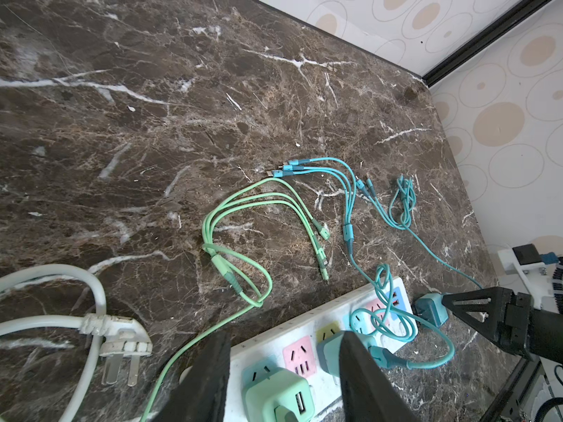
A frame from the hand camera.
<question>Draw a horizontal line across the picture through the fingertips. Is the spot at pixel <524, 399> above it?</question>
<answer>No.</answer>
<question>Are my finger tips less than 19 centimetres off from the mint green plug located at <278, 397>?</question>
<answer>Yes.</answer>
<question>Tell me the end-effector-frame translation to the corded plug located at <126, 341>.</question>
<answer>4.4 inches left, then 2.6 inches down, then 1.9 inches forward.</answer>
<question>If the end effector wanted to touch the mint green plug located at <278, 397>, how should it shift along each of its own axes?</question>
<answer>0.1 inches left, then 3.8 inches down, then 1.2 inches forward.</answer>
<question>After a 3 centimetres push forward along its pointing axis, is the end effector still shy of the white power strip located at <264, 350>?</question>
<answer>Yes.</answer>
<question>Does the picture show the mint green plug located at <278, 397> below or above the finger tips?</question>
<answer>Below.</answer>
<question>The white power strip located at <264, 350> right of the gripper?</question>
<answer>No.</answer>
